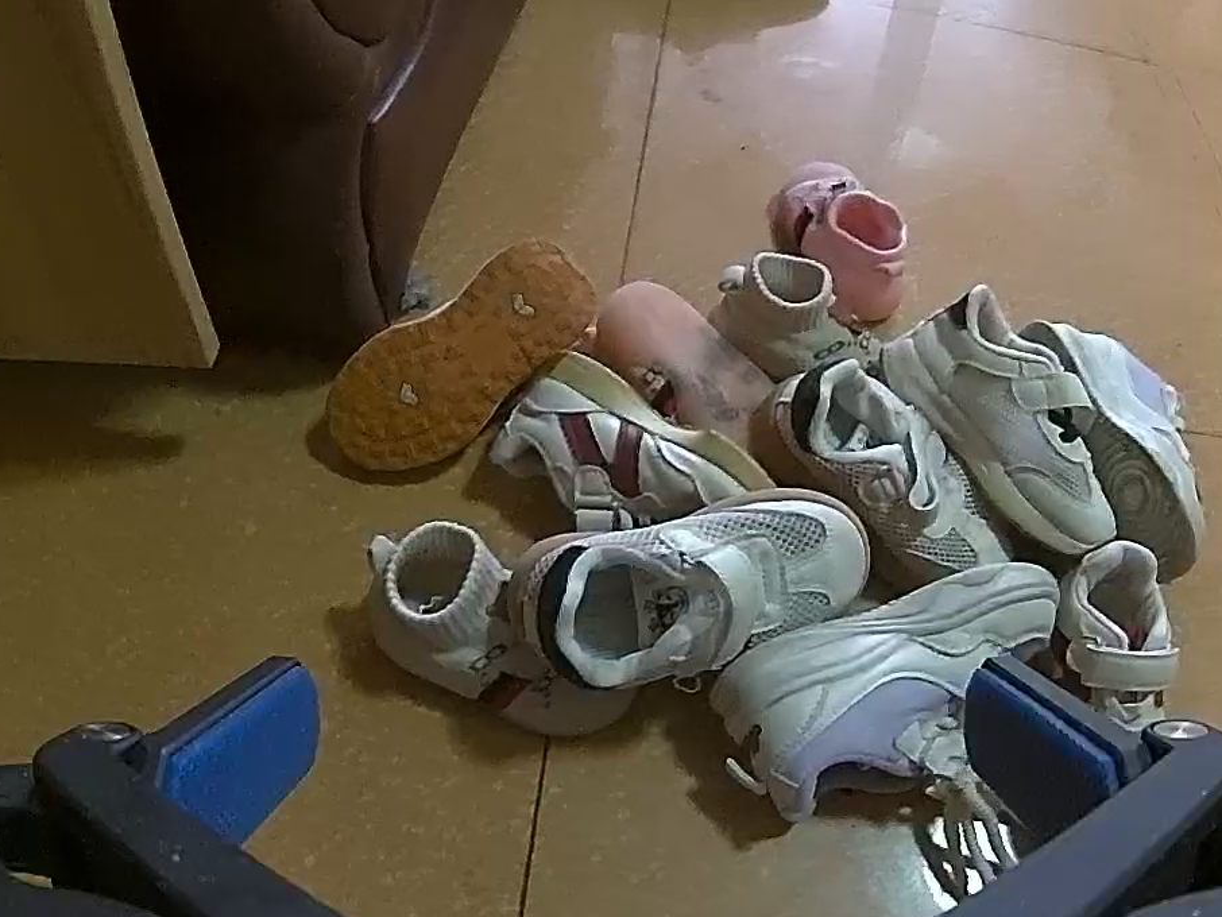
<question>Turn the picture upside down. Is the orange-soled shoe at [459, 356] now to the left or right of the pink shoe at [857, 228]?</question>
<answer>right</answer>
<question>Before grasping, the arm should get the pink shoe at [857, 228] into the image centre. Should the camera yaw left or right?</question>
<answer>right</answer>
